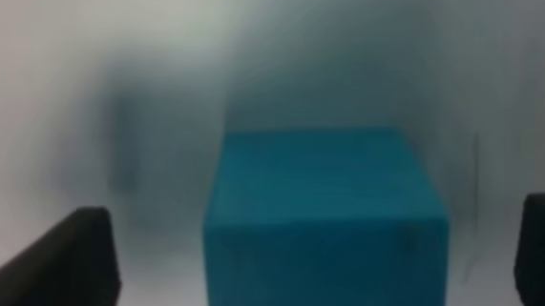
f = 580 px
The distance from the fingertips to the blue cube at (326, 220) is 0.027m.
